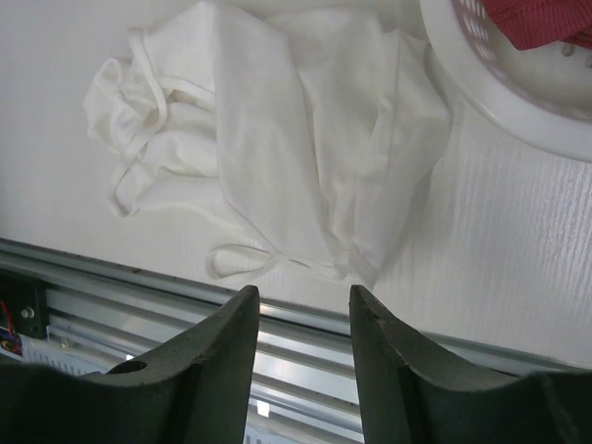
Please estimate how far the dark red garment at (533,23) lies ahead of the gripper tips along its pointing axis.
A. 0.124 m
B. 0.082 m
B. 0.082 m
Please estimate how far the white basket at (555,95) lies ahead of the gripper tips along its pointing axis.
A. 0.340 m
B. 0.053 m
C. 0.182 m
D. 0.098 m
D. 0.098 m
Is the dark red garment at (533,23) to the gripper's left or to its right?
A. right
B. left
A. right
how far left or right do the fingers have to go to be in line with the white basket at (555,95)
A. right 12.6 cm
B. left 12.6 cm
A. right 12.6 cm
